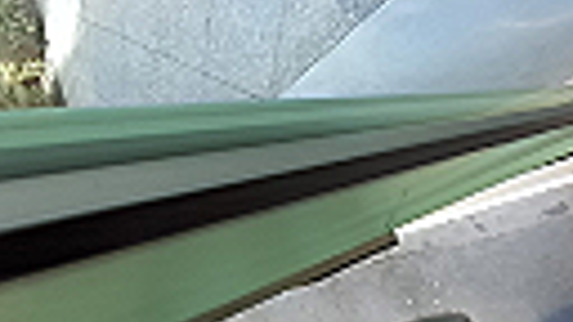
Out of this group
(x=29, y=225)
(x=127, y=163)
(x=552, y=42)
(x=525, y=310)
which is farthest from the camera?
(x=525, y=310)

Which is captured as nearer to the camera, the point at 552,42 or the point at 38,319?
the point at 38,319

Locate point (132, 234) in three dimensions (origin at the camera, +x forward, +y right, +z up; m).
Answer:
(0.149, -0.056, -0.027)

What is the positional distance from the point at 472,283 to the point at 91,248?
4.066 feet

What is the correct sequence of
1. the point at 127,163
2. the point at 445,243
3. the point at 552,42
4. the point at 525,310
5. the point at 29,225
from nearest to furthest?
the point at 29,225 → the point at 127,163 → the point at 552,42 → the point at 525,310 → the point at 445,243

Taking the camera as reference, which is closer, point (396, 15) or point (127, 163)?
point (127, 163)

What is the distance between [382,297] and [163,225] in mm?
1428

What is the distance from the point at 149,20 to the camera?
1.819 m

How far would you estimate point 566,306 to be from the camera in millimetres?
962

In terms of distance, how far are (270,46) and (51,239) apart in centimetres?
127.3

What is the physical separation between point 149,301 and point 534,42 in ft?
3.249

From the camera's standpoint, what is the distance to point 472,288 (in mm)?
1163

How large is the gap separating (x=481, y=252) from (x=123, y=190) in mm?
1187

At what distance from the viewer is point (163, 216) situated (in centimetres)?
15.6

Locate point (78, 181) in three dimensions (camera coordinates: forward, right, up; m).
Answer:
(0.148, -0.075, -0.007)

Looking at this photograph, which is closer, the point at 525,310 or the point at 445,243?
the point at 525,310

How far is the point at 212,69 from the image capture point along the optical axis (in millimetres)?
1574

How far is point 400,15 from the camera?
1050 mm

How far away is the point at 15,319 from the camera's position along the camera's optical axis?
131mm

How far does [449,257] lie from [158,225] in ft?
4.007

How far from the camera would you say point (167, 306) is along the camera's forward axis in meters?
0.169

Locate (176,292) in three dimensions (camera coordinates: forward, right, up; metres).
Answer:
(0.170, -0.046, -0.056)

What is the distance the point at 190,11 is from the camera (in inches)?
63.39
